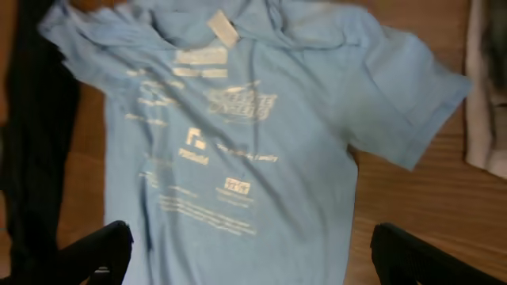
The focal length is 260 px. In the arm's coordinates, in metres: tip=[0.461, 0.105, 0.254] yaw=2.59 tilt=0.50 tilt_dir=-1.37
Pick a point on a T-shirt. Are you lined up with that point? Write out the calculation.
T-shirt: pixel (240, 112)
Where the gripper would land: (321, 155)
Error right in the picture ~ -0.116 m
Error up in the picture ~ 0.058 m
Picture right, in the arm's axes = (cos(yaw), sin(yaw)) = (cos(2.59), sin(2.59)) = (-0.852, 0.524)
Picture up, in the arm's axes = (-sin(yaw), cos(yaw)) = (-0.524, -0.852)
Move = error right * picture right + error up * picture up = -0.116 * (-0.852, 0.524) + 0.058 * (-0.524, -0.852) = (0.068, -0.110) m
Target = tip + move = (0.461, 0.105) + (0.068, -0.110) = (0.529, -0.005) m
Length of the move = sqrt(0.068**2 + (-0.110)**2) = 0.129 m
Lined up (within 0.02 m)? 0.129 >= 0.02, so no
